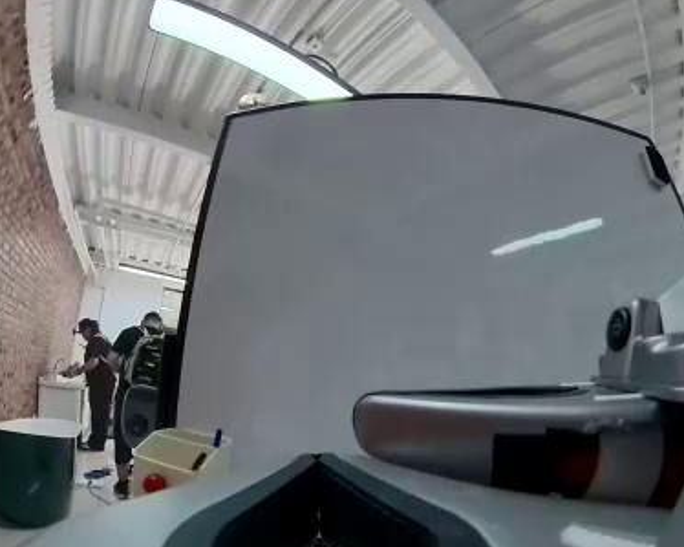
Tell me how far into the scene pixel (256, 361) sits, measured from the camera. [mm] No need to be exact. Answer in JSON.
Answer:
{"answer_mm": 422}
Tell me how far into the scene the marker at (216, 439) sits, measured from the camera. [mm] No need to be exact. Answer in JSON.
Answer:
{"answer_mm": 316}
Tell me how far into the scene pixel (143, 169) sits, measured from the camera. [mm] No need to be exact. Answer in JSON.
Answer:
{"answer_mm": 2460}
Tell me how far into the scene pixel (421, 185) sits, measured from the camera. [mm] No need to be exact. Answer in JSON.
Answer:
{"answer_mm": 533}
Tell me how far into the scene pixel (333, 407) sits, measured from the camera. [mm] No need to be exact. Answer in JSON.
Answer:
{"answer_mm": 386}
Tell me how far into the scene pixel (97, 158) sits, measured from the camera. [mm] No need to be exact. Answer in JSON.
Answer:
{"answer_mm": 2160}
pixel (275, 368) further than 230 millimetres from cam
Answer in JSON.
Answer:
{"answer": true}
